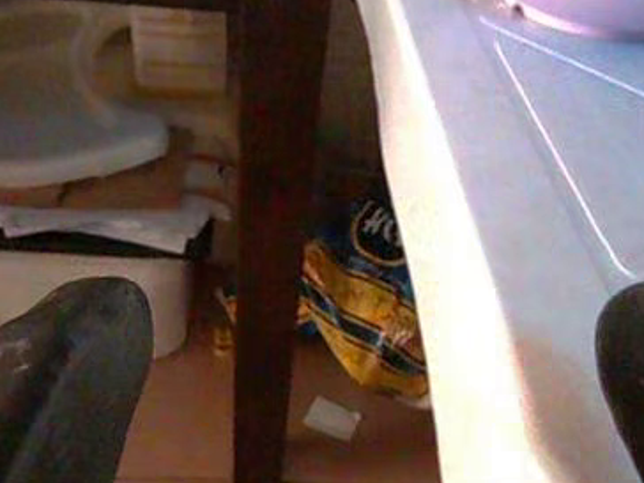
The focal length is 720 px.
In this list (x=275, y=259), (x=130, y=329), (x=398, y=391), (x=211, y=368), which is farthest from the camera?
(x=211, y=368)

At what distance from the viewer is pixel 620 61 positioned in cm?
24.8

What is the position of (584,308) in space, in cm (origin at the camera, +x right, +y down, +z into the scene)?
(5.4, 1.4, 14.6)

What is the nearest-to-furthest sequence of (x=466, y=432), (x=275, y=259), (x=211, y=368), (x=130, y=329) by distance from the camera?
(x=130, y=329), (x=466, y=432), (x=275, y=259), (x=211, y=368)

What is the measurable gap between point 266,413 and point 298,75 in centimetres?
42.5

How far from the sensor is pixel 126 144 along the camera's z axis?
92.1 centimetres

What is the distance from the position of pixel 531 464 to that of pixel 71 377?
0.078 m

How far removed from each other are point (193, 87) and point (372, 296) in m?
0.405

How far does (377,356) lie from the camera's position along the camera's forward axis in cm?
85.8

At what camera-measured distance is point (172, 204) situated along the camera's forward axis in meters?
0.897

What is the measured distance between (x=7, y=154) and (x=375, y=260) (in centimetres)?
47.4

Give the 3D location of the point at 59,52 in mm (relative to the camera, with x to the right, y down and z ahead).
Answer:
(-380, -273, 1058)

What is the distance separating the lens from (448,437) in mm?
149

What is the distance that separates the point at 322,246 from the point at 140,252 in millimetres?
227

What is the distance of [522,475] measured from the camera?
0.386ft

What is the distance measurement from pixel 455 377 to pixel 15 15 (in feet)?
3.432

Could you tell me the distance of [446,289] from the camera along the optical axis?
16.8 centimetres

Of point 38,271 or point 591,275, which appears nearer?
point 591,275

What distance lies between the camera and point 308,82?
0.527 meters

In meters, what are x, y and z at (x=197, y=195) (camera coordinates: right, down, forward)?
(-0.156, -0.057, 0.911)

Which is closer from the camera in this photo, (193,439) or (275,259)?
(275,259)

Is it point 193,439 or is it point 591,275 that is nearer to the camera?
point 591,275

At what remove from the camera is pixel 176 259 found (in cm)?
90.4
